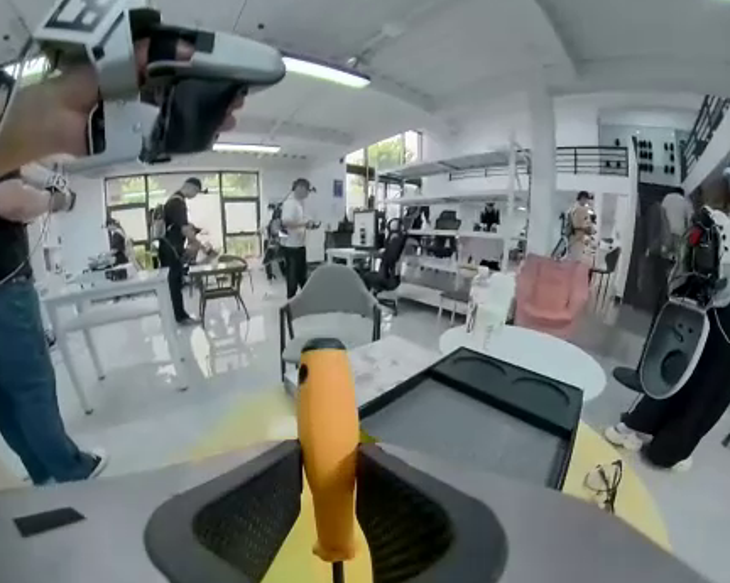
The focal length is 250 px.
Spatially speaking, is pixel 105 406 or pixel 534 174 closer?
pixel 105 406

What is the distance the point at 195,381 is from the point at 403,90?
3928mm

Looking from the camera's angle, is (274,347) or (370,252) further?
(370,252)

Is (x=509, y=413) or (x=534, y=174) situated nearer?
(x=509, y=413)

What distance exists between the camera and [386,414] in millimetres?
266

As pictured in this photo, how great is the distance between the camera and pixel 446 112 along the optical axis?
316.2cm

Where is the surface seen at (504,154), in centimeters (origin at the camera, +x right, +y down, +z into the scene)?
(139.2, -136.4, 233.8)

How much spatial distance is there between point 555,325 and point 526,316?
10.40 inches

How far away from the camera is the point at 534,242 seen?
101.99 inches

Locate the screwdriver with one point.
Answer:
(330, 404)

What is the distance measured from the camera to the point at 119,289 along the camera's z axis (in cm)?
110.7

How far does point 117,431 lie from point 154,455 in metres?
0.374

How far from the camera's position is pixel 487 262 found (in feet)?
10.200

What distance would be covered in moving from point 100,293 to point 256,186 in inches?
199.37

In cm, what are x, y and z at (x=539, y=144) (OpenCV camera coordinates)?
(184.5, -155.6, 234.2)

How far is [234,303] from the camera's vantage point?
138.67 inches

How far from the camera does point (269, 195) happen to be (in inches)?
215.30

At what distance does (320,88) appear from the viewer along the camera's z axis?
2980 millimetres
